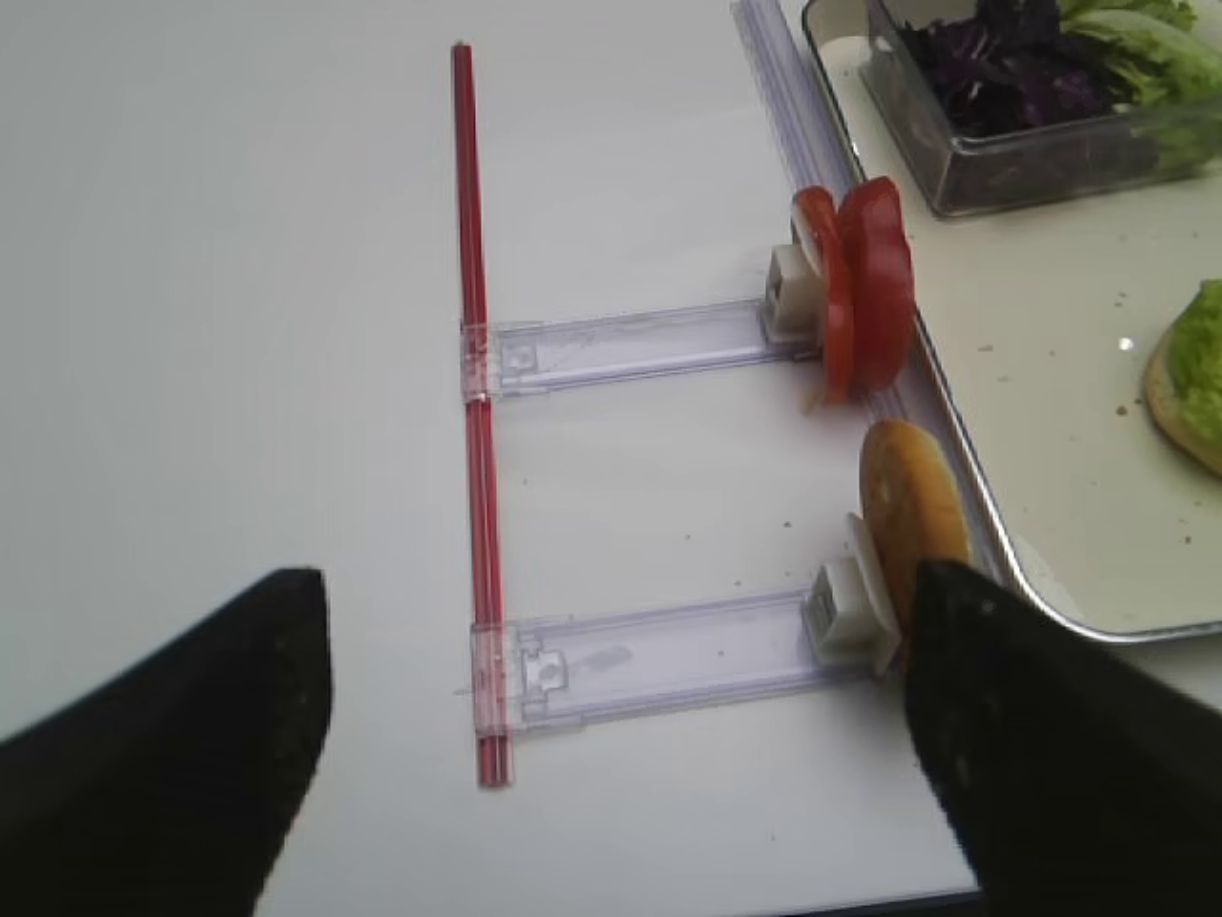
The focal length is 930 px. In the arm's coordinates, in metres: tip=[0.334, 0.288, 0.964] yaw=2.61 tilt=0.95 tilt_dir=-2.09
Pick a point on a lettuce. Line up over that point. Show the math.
Lettuce: pixel (1194, 354)
Spot straight below the gripper: (624, 865)
Error right in the picture ~ 0.216 m
Error up in the picture ~ 0.166 m
Picture right, in the arm's axes = (cos(yaw), sin(yaw)) = (cos(2.61), sin(2.61)) = (-0.862, 0.507)
Picture up, in the arm's axes = (-sin(yaw), cos(yaw)) = (-0.507, -0.862)
Move = error right * picture right + error up * picture up = 0.216 * (-0.862, 0.507) + 0.166 * (-0.507, -0.862) = (-0.270, -0.034) m
Target = tip + move = (0.334, 0.288) + (-0.270, -0.034) = (0.064, 0.254) m
Distance to move = sqrt((-0.270)**2 + (-0.034)**2) = 0.272 m
Already lined up (within 0.02 m)? 0.272 >= 0.02, so no
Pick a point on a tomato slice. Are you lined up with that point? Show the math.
Tomato slice: pixel (812, 218)
Spot straight below the gripper: (624, 865)
Error right in the picture ~ 0.077 m
Error up in the picture ~ 0.222 m
Picture right, in the arm's axes = (cos(yaw), sin(yaw)) = (cos(2.61), sin(2.61)) = (-0.862, 0.507)
Picture up, in the arm's axes = (-sin(yaw), cos(yaw)) = (-0.507, -0.862)
Move = error right * picture right + error up * picture up = 0.077 * (-0.862, 0.507) + 0.222 * (-0.507, -0.862) = (-0.179, -0.152) m
Target = tip + move = (0.334, 0.288) + (-0.179, -0.152) = (0.155, 0.136) m
Distance to move = sqrt((-0.179)**2 + (-0.152)**2) = 0.235 m
Lined up (within 0.02 m)? 0.235 >= 0.02, so no
